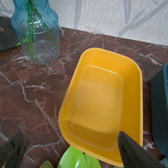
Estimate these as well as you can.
side offset the yellow box @ (140,102):
156 millimeters right.
the yellow box @ (140,102) depth value:
209 millimeters.
